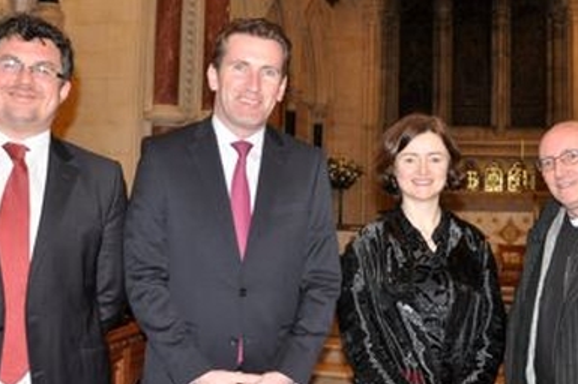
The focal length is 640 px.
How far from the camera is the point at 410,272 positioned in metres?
2.00

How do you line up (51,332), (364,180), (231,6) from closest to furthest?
1. (51,332)
2. (231,6)
3. (364,180)

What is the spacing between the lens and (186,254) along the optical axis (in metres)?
1.81

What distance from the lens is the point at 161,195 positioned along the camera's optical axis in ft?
6.05

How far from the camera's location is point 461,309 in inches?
77.9

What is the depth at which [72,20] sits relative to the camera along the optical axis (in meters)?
6.58

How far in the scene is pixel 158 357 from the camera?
179cm

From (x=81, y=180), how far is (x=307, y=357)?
2.63ft

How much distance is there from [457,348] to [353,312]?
341mm

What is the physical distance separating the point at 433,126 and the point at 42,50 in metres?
1.16

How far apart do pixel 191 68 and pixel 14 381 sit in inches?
206

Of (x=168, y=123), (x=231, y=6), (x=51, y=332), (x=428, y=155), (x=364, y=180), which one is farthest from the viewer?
(x=364, y=180)

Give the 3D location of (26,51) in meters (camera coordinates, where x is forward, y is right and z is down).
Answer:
(1.76, -0.70, -0.37)

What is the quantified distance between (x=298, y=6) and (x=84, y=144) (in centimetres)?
631

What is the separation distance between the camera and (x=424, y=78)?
14.0 m

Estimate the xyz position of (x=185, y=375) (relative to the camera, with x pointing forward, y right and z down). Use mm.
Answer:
(1723, -273, 487)

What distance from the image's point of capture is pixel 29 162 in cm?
183

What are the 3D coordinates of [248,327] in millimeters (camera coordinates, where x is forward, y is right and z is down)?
(1792, -111, 377)

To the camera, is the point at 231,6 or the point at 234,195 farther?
the point at 231,6

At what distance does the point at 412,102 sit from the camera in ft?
46.0

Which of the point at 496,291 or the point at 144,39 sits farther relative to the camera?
the point at 144,39

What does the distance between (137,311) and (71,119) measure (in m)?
5.16

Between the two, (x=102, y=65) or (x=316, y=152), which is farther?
(x=102, y=65)
